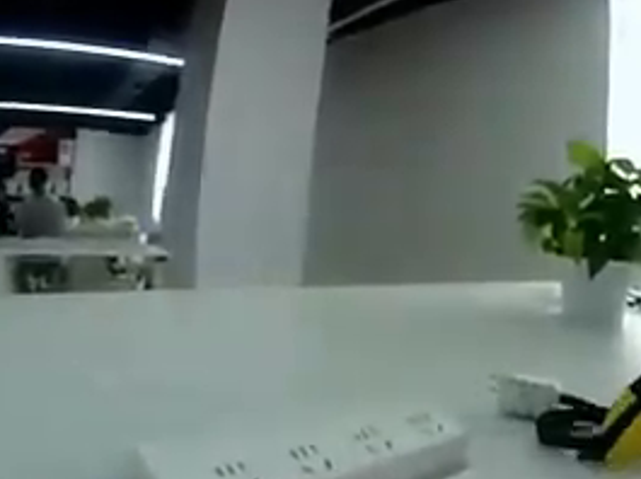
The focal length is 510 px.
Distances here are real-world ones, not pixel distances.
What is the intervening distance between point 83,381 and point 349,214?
11.556 ft

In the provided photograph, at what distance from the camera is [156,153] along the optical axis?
16.222 feet

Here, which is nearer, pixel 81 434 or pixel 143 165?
pixel 81 434

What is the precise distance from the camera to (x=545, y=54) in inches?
100.92

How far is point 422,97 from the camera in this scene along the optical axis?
3354 mm

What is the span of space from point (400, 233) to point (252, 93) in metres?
1.382

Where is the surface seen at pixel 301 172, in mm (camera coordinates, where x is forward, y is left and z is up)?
(3567, 142, 462)

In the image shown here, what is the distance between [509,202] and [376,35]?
73.13 inches

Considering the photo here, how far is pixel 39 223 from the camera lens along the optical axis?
10.560ft

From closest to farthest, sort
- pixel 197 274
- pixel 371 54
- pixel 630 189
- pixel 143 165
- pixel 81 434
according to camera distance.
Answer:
1. pixel 81 434
2. pixel 630 189
3. pixel 197 274
4. pixel 371 54
5. pixel 143 165

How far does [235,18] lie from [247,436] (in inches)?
129.82

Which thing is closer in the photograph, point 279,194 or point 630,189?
point 630,189

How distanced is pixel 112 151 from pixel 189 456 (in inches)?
199.43

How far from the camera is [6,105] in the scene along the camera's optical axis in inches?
168.48

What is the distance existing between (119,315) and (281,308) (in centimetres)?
29.2

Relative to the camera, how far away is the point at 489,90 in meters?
2.884

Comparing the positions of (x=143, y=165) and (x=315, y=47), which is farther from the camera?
(x=143, y=165)

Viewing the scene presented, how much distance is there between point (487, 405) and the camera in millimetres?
428

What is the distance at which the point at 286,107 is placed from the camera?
3434mm

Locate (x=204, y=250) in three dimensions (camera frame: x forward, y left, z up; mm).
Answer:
(3230, 748, -62)

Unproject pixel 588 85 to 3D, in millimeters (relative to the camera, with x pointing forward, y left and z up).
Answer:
(2336, -1366, 840)

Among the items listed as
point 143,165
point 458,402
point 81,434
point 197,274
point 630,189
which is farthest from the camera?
point 143,165

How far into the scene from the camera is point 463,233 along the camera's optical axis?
302.0 centimetres
